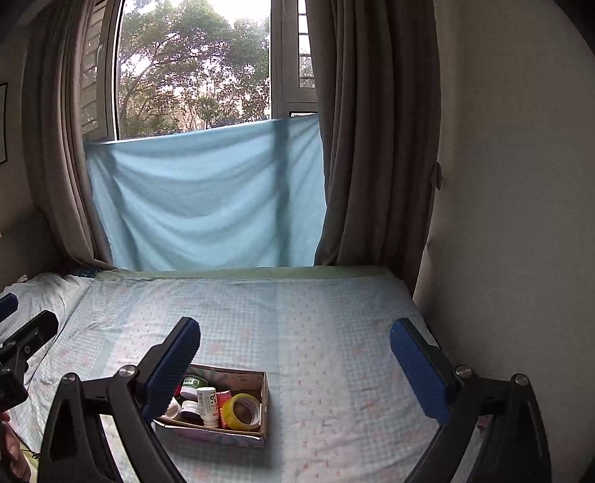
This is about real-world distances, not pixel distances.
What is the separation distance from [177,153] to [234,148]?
0.936ft

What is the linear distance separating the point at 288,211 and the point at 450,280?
0.803 meters

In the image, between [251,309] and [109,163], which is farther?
[109,163]

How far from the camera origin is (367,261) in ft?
3.542

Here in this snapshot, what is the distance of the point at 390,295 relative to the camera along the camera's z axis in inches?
34.24

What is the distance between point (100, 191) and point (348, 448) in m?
1.597

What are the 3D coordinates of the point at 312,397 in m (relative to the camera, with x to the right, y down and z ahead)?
(0.043, 0.412, 0.533)

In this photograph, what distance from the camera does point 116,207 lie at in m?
1.059

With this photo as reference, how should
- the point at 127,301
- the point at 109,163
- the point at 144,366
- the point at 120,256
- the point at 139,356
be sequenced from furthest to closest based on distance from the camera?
the point at 120,256 > the point at 109,163 > the point at 127,301 > the point at 139,356 > the point at 144,366

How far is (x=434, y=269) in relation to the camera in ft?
3.029

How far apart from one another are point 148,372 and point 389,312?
0.849 meters

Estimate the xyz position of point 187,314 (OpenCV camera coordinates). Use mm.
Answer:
(-409, 266, 790)

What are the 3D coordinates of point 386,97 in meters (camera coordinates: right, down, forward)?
(0.327, -0.533, 0.722)

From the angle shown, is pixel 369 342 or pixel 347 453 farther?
pixel 369 342

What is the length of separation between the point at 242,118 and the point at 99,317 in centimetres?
109.0

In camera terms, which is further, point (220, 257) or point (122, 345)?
point (220, 257)

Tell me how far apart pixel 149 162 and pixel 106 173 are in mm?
312

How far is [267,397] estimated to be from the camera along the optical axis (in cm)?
48.8

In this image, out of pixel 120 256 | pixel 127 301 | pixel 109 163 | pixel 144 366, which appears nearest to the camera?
pixel 144 366

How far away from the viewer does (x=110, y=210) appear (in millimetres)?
1066

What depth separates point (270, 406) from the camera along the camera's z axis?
0.510m

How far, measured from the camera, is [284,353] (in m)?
0.662

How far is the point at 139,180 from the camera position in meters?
1.010
